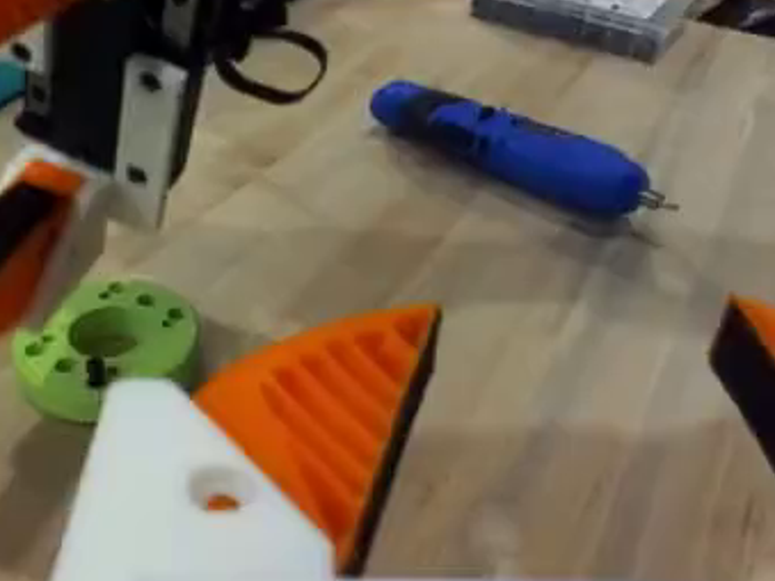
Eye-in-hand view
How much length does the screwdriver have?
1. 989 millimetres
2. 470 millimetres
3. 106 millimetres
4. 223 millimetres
4.

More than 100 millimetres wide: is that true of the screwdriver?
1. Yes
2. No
2.

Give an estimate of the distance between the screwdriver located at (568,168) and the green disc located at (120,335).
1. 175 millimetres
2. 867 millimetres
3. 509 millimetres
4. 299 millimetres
4.

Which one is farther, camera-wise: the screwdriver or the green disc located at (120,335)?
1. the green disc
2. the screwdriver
2.

